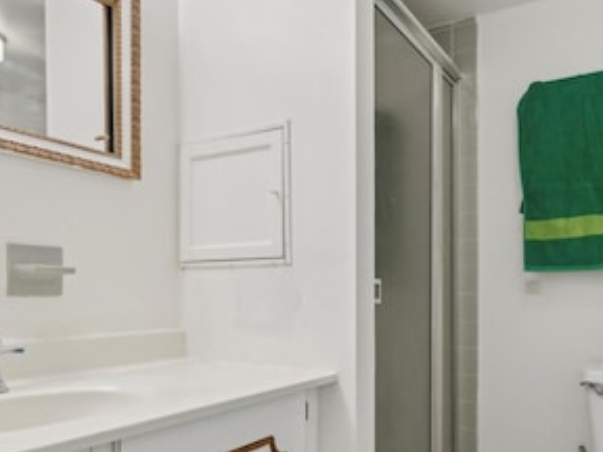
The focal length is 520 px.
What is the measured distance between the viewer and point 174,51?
1799mm

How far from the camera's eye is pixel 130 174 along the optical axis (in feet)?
5.29

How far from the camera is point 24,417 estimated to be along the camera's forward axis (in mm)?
1199

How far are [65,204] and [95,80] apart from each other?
0.37 meters

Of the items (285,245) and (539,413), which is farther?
(539,413)

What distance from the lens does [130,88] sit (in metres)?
1.64

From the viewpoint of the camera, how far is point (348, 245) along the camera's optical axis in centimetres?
131

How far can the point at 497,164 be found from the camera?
204 centimetres

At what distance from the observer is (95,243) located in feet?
5.03

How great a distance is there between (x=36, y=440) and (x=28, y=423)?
0.50 m

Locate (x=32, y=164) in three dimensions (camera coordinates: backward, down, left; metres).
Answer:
(-1.45, -0.13, 0.63)

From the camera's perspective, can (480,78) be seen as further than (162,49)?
Yes

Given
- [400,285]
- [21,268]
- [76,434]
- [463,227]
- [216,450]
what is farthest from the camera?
[463,227]

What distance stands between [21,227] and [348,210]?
79 cm

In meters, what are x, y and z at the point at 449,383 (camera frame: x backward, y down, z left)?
(-1.99, 0.65, -0.61)

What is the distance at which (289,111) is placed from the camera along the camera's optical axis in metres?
1.48

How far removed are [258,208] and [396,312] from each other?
580 mm

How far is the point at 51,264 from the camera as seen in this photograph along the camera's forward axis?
1427 mm

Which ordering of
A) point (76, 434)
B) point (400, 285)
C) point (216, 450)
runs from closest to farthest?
point (76, 434)
point (216, 450)
point (400, 285)

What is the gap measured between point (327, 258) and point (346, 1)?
65 centimetres

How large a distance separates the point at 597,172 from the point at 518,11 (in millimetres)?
764

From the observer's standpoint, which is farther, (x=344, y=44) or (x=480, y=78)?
(x=480, y=78)

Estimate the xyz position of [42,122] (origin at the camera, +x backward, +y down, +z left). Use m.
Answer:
(-1.48, -0.24, 0.61)
